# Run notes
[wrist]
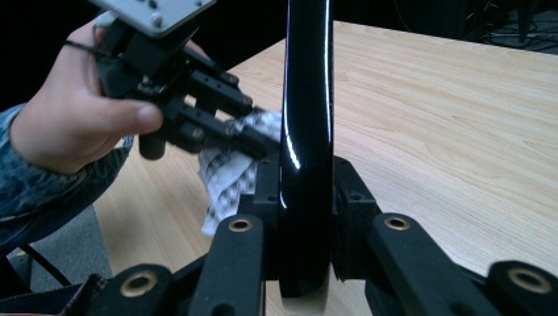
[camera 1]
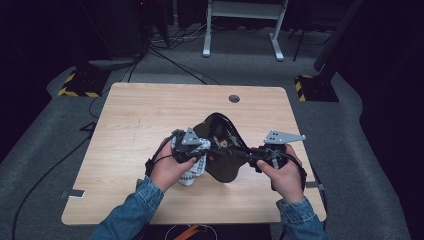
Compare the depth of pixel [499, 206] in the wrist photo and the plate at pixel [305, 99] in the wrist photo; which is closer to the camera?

The plate at pixel [305, 99] in the wrist photo.

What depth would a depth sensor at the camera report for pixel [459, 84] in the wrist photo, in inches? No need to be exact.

15 inches.

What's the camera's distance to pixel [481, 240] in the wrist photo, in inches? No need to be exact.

9 inches.

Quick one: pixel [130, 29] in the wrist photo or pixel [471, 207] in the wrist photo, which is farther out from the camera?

Pixel [471, 207] in the wrist photo.

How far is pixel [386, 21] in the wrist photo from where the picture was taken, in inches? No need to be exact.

58 inches.

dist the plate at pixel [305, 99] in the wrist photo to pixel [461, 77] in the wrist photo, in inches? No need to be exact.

16 inches.

